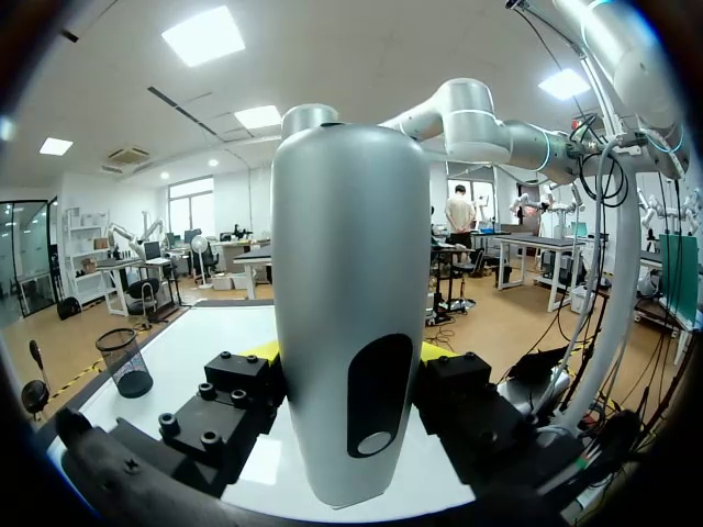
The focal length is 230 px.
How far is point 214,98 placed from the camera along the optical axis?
1.922 metres

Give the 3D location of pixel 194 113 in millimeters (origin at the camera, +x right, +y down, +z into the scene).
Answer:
(-2043, -1875, 2095)

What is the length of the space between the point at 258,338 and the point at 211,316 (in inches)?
8.99

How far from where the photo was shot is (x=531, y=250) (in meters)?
4.333

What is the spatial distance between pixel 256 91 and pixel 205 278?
3.598 metres

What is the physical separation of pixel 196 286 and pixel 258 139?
9.899ft

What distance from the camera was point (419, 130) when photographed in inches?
19.61

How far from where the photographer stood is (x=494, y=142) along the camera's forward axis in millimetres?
356

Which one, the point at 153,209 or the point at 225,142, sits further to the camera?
the point at 153,209

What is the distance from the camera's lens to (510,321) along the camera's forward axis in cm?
187.4

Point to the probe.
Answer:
(349, 275)

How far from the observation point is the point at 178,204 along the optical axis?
4.924 meters

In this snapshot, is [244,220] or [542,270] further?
[244,220]

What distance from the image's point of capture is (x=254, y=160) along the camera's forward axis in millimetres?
4479

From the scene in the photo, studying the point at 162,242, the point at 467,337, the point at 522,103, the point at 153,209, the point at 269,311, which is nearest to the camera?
the point at 269,311

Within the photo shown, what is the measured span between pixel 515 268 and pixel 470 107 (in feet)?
14.708

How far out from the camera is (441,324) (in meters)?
2.063

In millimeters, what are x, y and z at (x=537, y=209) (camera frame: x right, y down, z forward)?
(2658, -673, 2464)
